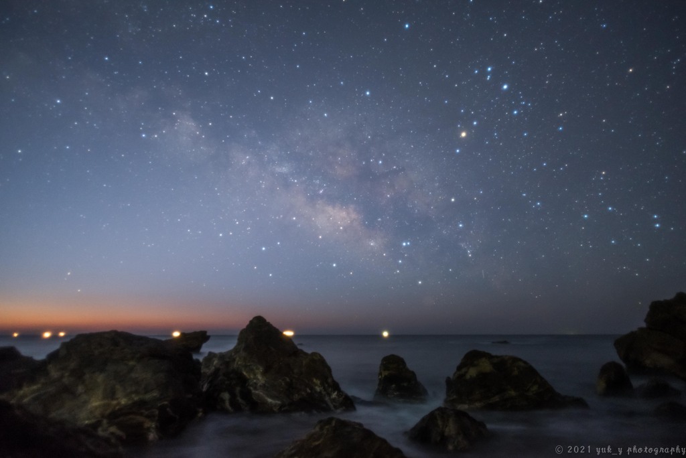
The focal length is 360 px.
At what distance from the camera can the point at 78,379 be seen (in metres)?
8.53

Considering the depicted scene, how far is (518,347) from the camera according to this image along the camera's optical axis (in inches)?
2790

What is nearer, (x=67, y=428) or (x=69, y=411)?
(x=67, y=428)

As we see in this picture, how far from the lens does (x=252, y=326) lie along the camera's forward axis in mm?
12461

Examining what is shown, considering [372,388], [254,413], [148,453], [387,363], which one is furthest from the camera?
[372,388]

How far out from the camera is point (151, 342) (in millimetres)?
10305

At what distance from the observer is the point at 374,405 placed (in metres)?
12.9

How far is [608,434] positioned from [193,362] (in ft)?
39.2

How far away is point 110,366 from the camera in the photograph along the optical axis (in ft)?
29.3

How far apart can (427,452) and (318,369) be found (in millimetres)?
4751

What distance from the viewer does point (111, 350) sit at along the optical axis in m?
9.40

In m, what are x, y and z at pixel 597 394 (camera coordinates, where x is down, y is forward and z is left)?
(6.95, 14.89, -10.69)

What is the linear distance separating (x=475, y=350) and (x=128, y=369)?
37.5 feet

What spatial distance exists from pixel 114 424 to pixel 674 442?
42.1 ft

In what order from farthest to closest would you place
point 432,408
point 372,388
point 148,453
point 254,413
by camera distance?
point 372,388
point 432,408
point 254,413
point 148,453

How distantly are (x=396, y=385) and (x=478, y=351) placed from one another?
3.67 metres

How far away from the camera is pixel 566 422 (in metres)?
10.3

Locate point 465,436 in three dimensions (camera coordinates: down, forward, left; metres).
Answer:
(4.57, 7.82, -2.69)

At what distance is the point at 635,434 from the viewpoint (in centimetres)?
927

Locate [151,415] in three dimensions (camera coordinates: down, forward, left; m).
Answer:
(4.22, 8.04, 4.33)

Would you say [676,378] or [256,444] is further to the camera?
[676,378]

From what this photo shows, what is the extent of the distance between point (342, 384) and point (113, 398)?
46.5ft

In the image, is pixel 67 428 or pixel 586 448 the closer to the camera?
pixel 67 428
